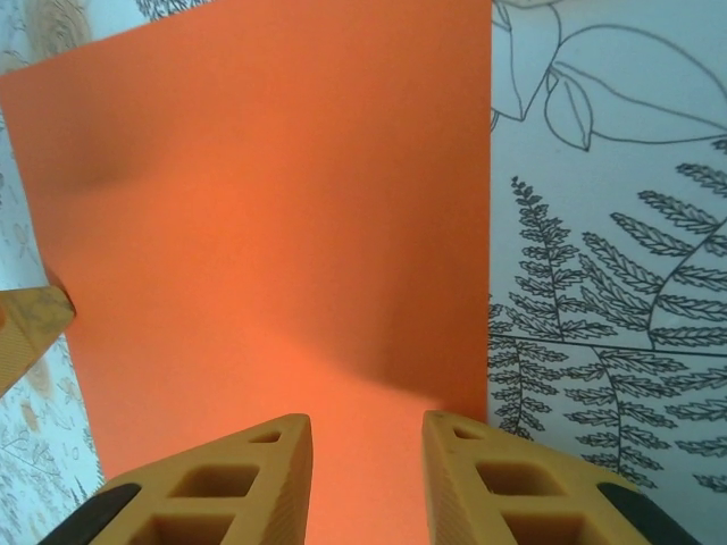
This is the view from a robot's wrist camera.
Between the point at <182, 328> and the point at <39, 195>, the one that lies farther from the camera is the point at <39, 195>.
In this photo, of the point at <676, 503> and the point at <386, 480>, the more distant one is the point at <386, 480>.
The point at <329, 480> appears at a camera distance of 12 centimetres.
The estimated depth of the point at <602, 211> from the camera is 7 centimetres.
